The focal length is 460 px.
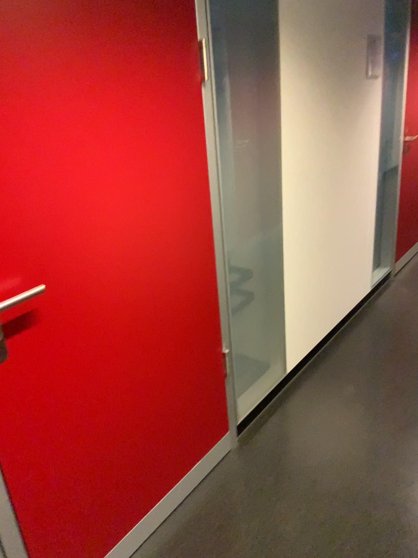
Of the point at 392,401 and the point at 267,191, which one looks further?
the point at 392,401

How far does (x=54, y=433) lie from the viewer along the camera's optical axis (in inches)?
50.2

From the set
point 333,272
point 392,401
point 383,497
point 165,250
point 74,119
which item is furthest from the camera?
point 333,272

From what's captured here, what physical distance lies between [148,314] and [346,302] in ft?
6.20

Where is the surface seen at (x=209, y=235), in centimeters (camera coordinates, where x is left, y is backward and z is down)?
(0, -172, -14)

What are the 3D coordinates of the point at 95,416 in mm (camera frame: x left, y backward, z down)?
(338, -1389, 431)

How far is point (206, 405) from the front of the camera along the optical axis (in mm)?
1888

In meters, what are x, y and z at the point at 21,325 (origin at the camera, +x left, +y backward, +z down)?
(0.46, -1.15, 0.13)

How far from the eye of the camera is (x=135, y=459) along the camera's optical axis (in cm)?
156

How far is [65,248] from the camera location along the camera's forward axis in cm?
121

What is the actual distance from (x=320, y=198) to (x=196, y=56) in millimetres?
1174

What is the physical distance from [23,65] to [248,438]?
68.6 inches

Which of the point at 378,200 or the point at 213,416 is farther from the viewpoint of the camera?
the point at 378,200

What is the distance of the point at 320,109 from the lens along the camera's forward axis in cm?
230

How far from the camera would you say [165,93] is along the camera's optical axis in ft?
4.65

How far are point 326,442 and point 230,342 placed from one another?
64 centimetres

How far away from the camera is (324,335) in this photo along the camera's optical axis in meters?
2.83

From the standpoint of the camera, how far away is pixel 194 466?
1.87m

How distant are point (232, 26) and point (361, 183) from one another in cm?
137

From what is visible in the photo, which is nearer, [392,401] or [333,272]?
[392,401]

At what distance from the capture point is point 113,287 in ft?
4.46

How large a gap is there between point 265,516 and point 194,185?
124cm

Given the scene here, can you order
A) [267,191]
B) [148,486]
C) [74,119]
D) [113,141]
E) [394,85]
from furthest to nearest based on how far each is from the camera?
1. [394,85]
2. [267,191]
3. [148,486]
4. [113,141]
5. [74,119]
